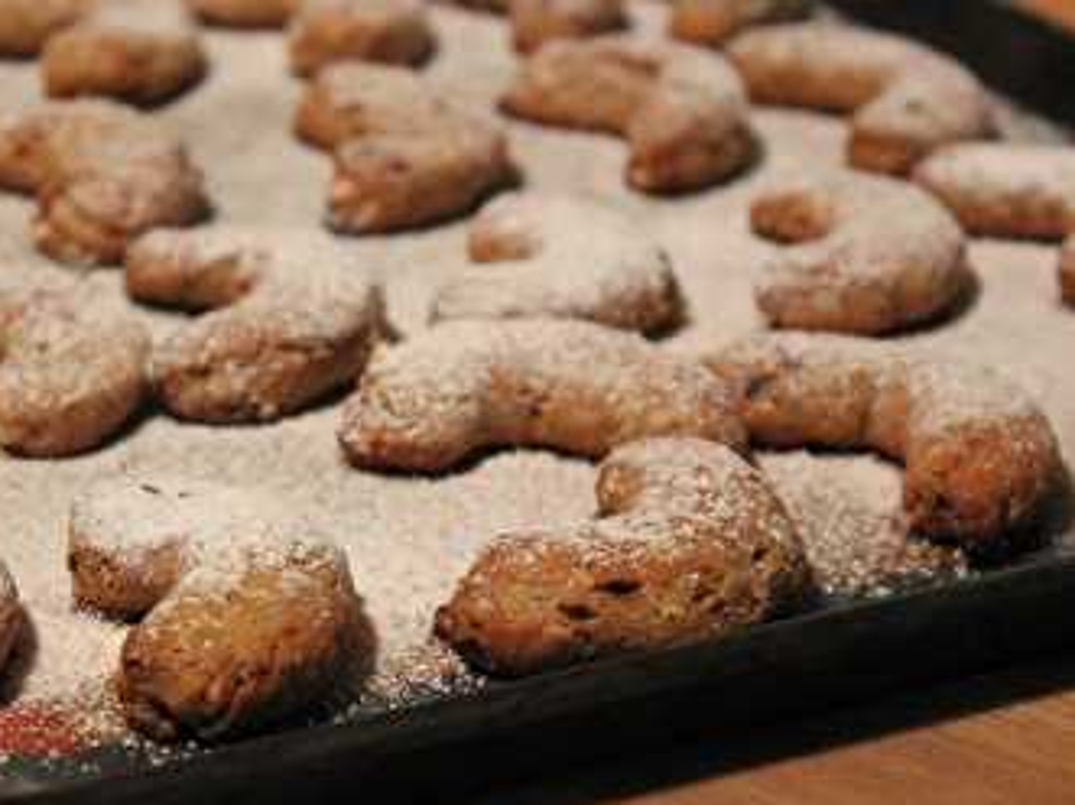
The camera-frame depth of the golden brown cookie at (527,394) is 58 cm.
